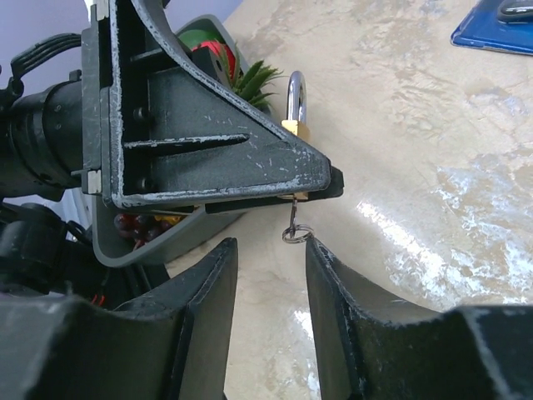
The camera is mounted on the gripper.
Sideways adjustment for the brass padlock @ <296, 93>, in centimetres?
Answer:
1.1 centimetres to the right, more or less.
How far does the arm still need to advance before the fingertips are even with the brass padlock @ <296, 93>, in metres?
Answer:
That'd be 0.042 metres.
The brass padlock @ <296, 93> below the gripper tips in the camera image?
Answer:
No.
